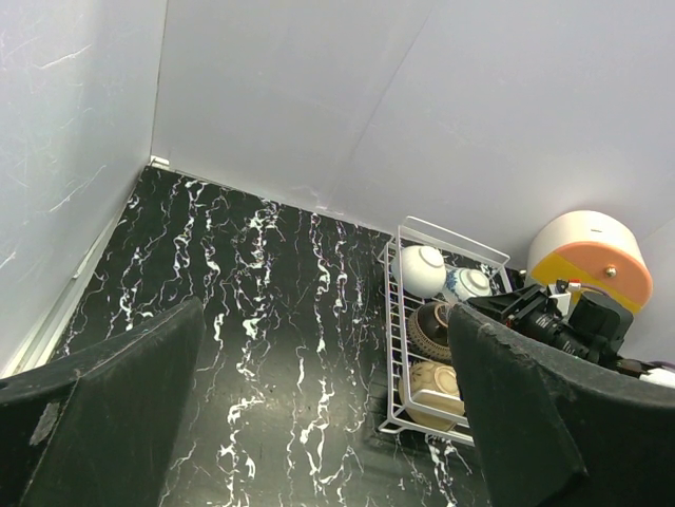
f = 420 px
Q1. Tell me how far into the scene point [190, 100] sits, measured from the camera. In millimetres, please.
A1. 804 mm

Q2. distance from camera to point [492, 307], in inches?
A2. 27.3 in

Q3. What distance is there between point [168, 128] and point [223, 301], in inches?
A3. 15.6 in

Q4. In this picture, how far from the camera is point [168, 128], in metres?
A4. 0.840 m

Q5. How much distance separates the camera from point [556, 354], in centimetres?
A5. 9.5 cm

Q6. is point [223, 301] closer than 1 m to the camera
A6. Yes

